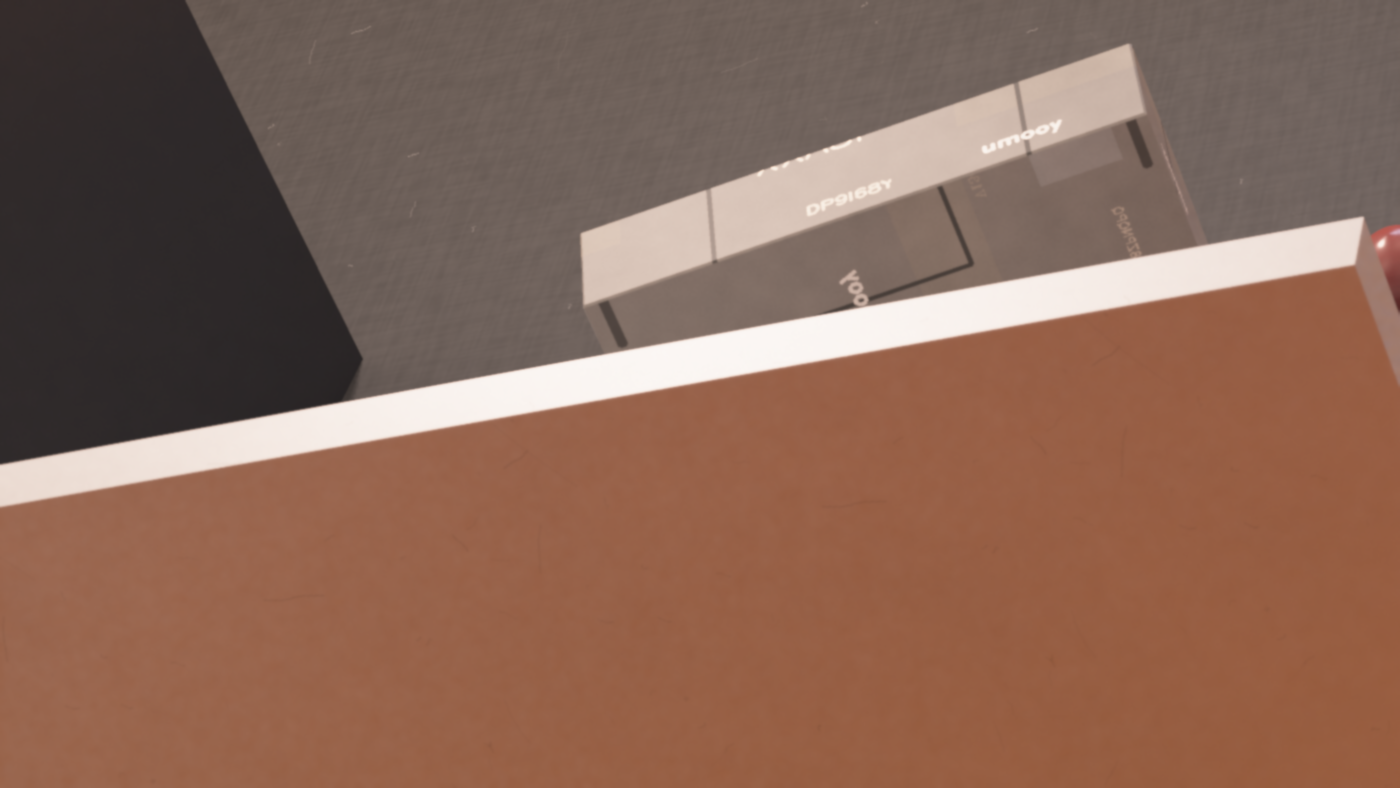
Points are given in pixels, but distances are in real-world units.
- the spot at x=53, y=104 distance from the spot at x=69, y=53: 0.1 feet.
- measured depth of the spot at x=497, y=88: 8.8 feet.
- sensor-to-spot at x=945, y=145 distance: 6.2 feet.
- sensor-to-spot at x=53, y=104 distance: 7.5 feet.
